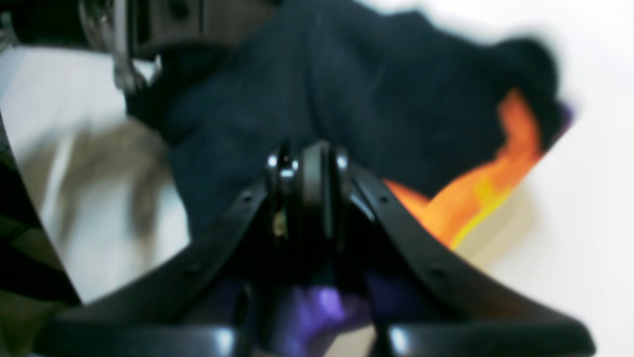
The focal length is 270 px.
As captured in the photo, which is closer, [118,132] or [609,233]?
[609,233]

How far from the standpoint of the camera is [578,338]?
0.038 m

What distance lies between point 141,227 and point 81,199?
0.215 ft

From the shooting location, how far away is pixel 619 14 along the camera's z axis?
155 millimetres

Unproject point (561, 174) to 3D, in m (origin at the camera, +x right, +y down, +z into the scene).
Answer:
(0.119, -0.002, 0.131)

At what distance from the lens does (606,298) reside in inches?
4.34

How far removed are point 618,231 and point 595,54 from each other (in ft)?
0.332

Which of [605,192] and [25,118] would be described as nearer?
[605,192]

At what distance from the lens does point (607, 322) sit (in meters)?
0.107

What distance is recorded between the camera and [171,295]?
1.97 inches

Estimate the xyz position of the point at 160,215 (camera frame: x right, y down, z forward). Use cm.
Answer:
(-10.5, 2.4, 18.1)

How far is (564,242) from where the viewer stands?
0.121 m

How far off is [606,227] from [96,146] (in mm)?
328

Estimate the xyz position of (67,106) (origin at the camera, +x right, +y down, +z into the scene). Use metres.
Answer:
(-0.229, -0.066, 0.245)

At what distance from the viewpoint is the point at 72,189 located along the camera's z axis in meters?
0.208

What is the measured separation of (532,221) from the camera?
12.8cm

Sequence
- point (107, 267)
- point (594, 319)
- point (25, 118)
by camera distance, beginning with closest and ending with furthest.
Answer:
point (594, 319), point (107, 267), point (25, 118)

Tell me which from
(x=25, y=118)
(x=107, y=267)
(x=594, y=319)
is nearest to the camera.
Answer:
(x=594, y=319)

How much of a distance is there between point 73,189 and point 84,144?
3.9cm

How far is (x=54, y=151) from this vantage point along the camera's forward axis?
0.227 m

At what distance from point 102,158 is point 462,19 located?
0.929ft

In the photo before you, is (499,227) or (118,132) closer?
(499,227)

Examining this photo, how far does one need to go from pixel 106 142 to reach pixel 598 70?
33.3cm
